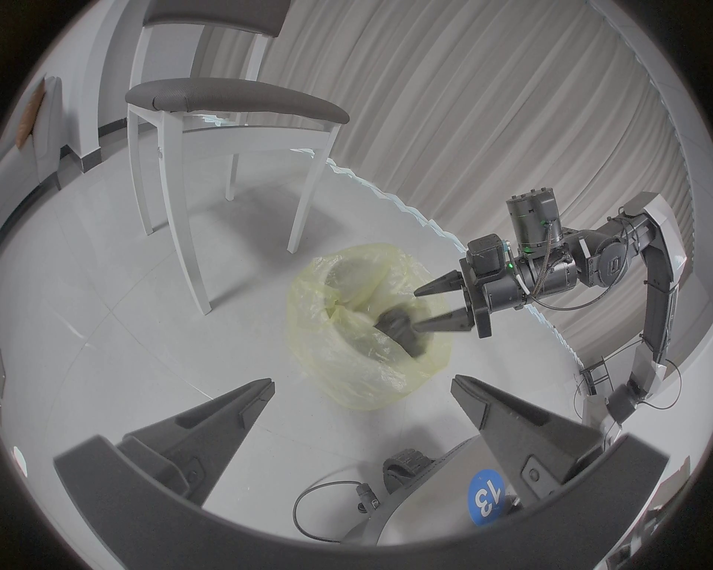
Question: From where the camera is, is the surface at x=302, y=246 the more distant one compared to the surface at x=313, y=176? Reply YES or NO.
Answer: YES

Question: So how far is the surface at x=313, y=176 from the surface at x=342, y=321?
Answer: 15.2 inches

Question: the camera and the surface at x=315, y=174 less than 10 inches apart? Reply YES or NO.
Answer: NO

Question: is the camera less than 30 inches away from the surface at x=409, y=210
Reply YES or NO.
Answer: NO

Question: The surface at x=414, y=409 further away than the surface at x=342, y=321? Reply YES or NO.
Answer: YES

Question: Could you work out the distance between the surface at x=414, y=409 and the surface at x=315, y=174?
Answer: 27.1 inches

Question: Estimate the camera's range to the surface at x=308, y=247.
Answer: 27.0 inches

